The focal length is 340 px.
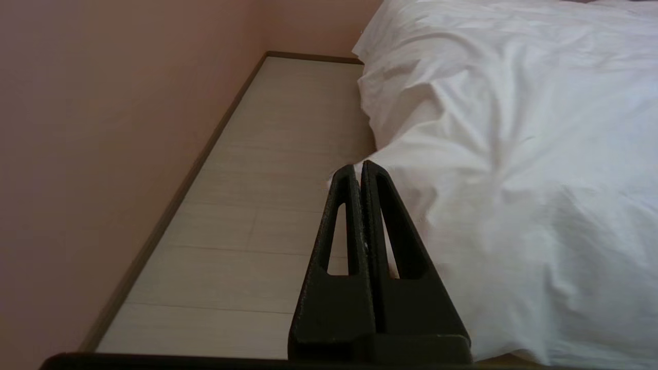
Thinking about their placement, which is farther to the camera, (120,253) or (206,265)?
(206,265)

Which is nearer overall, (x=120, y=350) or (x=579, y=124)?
(x=579, y=124)

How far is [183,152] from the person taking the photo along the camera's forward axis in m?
1.159

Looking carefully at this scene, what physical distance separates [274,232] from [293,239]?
0.069 metres

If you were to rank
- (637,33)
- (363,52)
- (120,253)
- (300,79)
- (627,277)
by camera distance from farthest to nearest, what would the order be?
(300,79)
(363,52)
(637,33)
(120,253)
(627,277)

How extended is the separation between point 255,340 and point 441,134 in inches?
24.46

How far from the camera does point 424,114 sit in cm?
54.2

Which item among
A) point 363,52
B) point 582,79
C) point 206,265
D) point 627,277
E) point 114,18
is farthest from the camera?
point 363,52

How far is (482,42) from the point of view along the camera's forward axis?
64.6 cm

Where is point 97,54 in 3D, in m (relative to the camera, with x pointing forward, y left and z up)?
(0.695, 0.481, 0.276)

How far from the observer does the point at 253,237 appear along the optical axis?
3.434ft

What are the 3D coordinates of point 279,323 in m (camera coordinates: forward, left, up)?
(0.822, 0.121, -0.333)

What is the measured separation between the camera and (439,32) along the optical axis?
2.609ft

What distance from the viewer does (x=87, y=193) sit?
691 mm

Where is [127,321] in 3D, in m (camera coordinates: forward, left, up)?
(0.794, 0.479, -0.320)

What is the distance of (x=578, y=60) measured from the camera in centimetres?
58.5

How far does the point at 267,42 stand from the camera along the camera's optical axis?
2.591 metres

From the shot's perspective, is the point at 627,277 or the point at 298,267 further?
the point at 298,267

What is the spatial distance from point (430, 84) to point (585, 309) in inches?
16.00

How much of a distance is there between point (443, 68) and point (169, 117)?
820mm

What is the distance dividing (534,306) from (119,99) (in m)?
0.915

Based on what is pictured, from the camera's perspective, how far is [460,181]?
0.457 m

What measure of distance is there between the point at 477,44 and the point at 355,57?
87.02 inches
